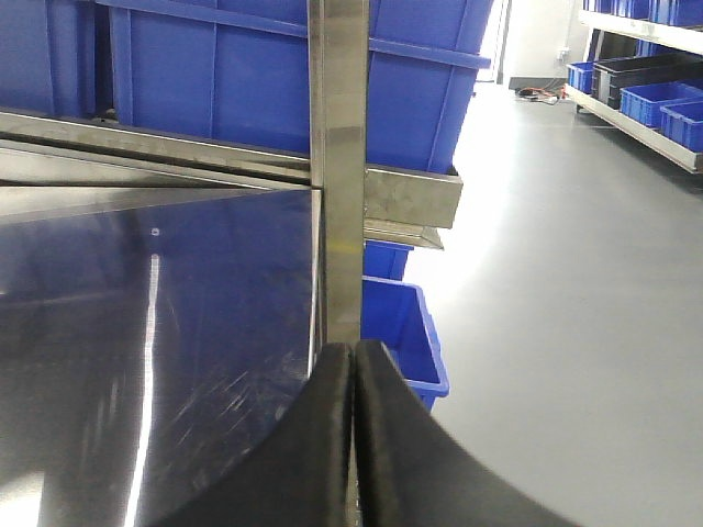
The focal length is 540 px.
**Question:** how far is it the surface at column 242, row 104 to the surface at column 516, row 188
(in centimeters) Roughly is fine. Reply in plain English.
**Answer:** The 3D distance between the surface at column 242, row 104 and the surface at column 516, row 188 comes to 242 cm.

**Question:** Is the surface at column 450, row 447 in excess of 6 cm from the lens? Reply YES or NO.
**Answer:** YES.

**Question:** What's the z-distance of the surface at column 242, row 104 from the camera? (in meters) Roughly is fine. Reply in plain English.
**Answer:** Measured from the camera, the surface at column 242, row 104 is 0.69 m away.

